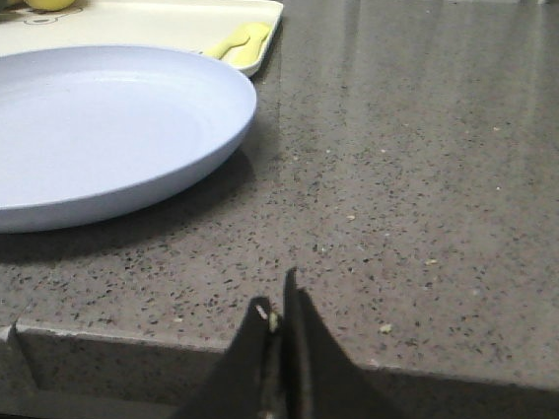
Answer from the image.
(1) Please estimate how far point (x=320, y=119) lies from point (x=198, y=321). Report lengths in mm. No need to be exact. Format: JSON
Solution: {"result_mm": 199}
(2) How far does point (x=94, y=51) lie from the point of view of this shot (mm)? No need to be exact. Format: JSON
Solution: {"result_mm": 375}
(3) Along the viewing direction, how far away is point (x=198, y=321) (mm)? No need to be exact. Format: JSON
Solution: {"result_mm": 187}
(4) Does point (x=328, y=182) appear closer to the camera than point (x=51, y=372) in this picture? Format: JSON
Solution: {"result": false}
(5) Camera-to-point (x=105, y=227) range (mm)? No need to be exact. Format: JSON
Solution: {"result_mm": 237}
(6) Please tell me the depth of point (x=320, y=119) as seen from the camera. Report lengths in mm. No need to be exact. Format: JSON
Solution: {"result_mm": 344}
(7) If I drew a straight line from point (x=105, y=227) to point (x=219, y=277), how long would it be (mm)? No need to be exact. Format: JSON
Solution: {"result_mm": 69}
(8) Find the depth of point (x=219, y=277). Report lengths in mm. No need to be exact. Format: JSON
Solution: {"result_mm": 208}
